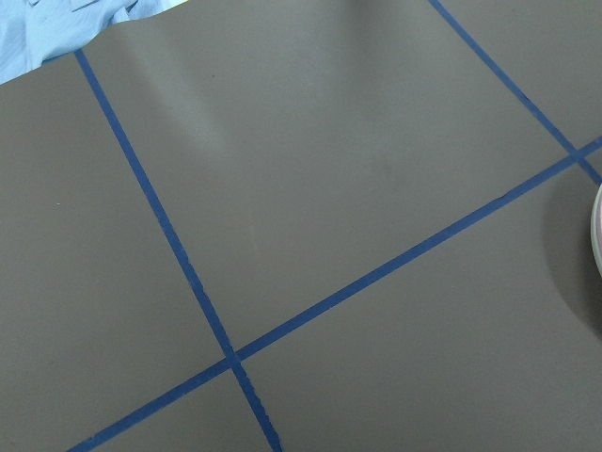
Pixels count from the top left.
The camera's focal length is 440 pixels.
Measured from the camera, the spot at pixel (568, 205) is 435 millimetres away.
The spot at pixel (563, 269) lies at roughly 413 millimetres from the camera.
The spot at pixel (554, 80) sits 484 millimetres from the camera.
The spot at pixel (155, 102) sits 482 millimetres from the camera.
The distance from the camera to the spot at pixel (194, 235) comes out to 430 millimetres.
